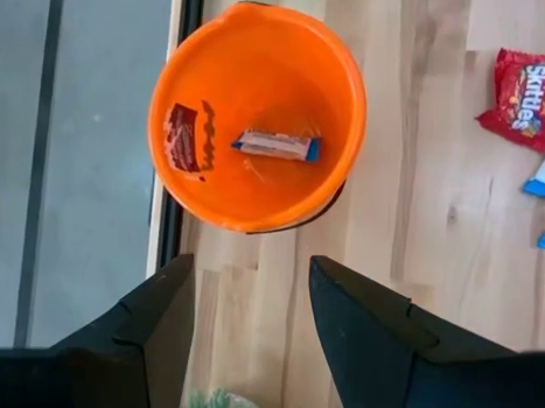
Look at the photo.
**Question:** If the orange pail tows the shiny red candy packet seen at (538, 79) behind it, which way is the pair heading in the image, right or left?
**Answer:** Left

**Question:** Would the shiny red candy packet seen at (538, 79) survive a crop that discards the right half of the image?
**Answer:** No

